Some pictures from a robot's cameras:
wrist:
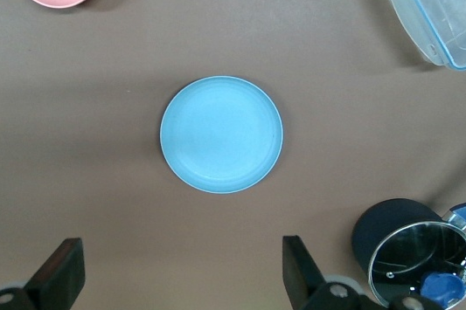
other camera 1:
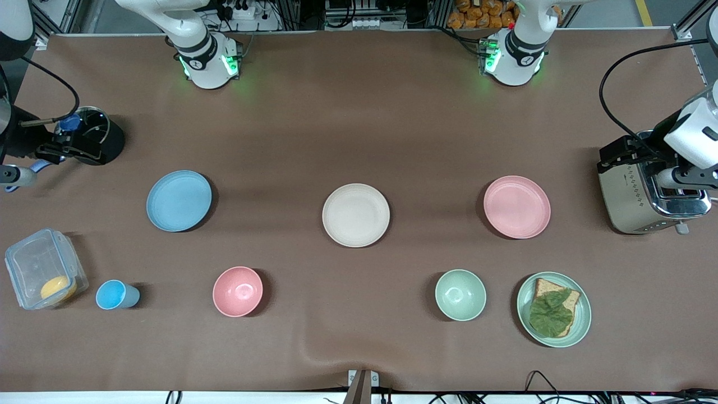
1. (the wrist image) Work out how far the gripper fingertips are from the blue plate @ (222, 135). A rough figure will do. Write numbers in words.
Forty-one centimetres
